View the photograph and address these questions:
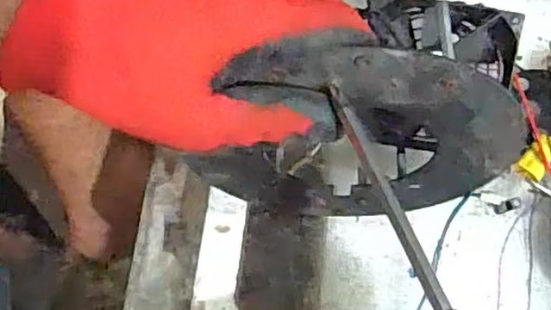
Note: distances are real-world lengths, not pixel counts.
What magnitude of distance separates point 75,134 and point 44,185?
206 millimetres

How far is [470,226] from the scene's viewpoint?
40.8 cm

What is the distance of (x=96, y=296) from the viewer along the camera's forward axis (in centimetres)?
72.0

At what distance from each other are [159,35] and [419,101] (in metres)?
0.119

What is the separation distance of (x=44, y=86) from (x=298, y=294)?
0.209m

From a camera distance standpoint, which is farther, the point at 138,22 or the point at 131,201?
the point at 131,201

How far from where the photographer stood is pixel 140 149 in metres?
0.649

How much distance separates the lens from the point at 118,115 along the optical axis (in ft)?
0.862

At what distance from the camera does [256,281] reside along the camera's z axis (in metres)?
0.408

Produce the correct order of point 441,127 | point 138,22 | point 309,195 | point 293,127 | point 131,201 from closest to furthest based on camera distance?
point 138,22
point 293,127
point 441,127
point 309,195
point 131,201

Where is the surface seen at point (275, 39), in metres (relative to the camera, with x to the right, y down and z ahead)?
(0.001, -0.045, 0.249)

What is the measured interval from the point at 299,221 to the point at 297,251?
0.060 feet

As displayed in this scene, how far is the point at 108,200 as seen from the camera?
2.049 ft

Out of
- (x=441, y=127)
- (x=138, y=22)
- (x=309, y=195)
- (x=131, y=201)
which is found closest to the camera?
(x=138, y=22)

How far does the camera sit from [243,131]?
27.0 centimetres

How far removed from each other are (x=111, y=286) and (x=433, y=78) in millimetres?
538

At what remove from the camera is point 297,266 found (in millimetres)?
409

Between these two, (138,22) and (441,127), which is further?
(441,127)

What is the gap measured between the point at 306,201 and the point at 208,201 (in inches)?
2.67

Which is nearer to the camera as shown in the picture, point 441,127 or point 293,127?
point 293,127

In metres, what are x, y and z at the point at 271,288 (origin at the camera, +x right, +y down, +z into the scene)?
(-0.001, 0.082, 0.407)

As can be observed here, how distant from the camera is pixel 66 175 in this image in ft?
1.998

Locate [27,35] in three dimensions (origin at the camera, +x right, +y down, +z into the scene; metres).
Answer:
(-0.092, -0.045, 0.251)
